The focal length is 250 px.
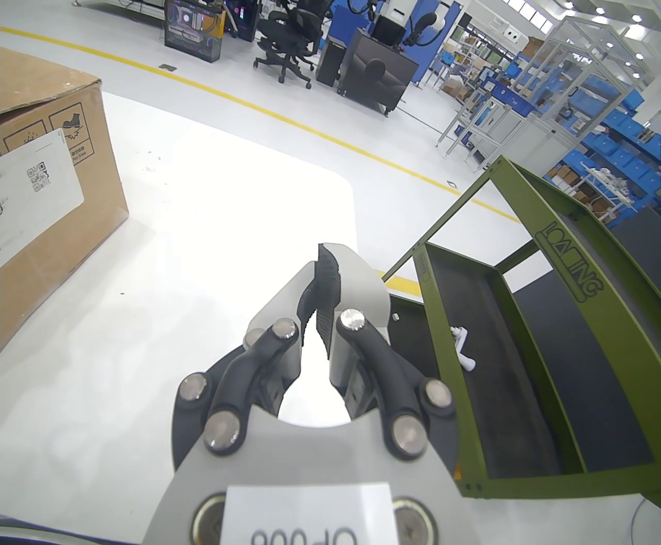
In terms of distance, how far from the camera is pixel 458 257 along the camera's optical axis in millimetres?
853

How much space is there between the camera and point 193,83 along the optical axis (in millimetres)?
1842

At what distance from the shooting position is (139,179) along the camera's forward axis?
1.183 ft

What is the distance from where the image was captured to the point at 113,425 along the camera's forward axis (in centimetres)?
19.9

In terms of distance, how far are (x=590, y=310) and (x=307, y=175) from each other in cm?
54.3

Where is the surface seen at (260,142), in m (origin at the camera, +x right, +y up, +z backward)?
(-0.424, 0.836, -1.693)

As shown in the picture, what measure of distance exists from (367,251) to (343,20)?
10.670 feet

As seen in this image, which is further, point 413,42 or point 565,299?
point 413,42

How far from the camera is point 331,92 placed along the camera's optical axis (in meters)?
2.839

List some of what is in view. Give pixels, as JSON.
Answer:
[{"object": "green cart", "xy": [593, 335]}]

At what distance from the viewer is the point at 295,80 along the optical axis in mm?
2654

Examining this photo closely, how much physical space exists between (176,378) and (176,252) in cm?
15.5

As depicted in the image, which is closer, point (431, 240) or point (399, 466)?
point (399, 466)

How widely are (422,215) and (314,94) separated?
5.988 ft

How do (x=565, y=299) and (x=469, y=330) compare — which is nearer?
(x=469, y=330)

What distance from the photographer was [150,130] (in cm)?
43.2

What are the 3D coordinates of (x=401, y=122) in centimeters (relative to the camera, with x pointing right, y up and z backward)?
(101.9, 181.8, -310.0)

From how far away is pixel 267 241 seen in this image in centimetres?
38.0
